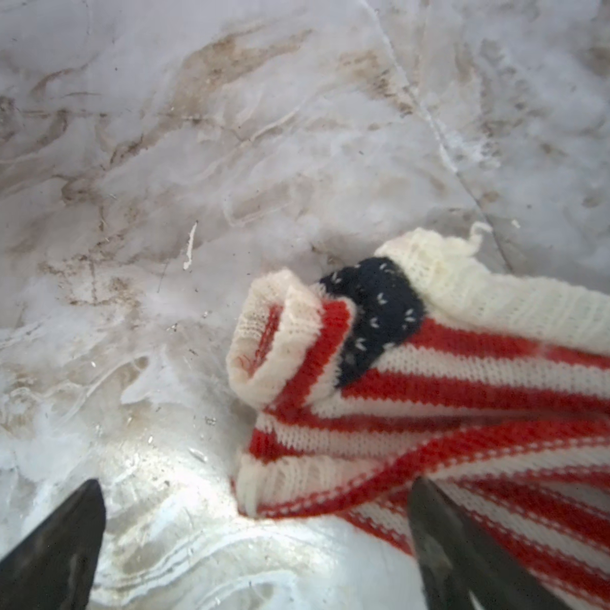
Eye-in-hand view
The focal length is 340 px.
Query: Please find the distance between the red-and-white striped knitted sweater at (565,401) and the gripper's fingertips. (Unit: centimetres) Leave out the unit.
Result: 9.3
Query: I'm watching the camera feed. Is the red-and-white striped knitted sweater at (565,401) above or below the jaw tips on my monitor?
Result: above
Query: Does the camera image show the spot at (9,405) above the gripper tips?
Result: yes
